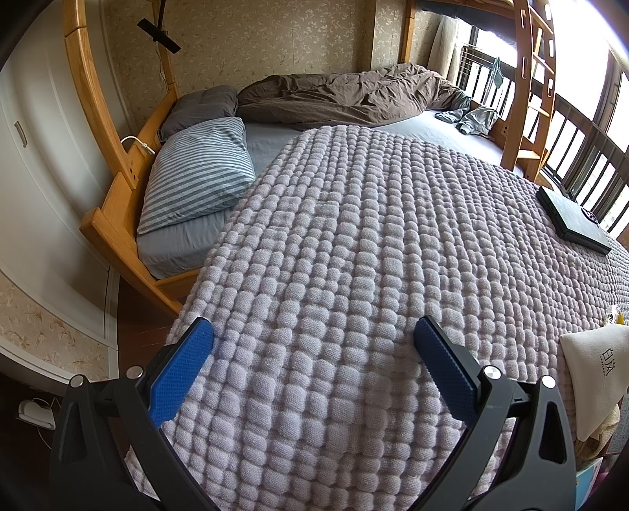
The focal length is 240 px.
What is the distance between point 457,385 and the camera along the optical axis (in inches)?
2.60

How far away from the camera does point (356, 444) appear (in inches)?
3.26

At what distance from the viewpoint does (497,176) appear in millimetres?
202

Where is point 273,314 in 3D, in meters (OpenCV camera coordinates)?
(-0.020, 0.030, 0.122)

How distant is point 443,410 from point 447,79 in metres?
2.555

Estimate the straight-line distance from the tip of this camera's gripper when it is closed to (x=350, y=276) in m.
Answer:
0.032

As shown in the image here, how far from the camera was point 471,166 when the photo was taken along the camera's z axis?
0.207 meters

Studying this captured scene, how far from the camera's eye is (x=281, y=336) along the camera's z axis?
114mm

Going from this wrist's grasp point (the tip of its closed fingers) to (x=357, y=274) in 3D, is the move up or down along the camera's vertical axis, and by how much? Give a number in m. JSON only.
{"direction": "up", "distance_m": 0.025}

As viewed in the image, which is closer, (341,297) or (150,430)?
(150,430)

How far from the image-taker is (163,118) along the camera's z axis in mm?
1048

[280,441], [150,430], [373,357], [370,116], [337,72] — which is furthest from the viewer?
[337,72]

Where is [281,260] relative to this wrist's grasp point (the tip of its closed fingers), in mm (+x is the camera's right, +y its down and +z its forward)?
(-18, -32, 10)

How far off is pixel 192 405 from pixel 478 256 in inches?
7.66

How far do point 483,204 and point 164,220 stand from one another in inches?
31.77

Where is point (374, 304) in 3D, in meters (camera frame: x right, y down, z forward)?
(0.033, 0.025, 0.124)

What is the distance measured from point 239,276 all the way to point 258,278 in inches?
0.44

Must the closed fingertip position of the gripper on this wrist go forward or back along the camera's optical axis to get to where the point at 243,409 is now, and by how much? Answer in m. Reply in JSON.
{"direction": "back", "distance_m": 0.037}

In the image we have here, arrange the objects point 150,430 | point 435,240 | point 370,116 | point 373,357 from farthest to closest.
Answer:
point 370,116
point 435,240
point 373,357
point 150,430

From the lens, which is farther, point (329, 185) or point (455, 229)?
point (329, 185)

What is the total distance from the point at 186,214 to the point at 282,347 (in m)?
0.716

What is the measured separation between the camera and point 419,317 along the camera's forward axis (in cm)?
11.8

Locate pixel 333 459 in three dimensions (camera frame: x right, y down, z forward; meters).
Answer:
(0.009, 0.090, 0.079)

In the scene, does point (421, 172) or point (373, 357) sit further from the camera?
point (421, 172)

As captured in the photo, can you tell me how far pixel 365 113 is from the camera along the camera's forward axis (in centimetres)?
108.6

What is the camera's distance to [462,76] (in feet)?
5.158

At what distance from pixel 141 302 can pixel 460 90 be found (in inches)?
95.21
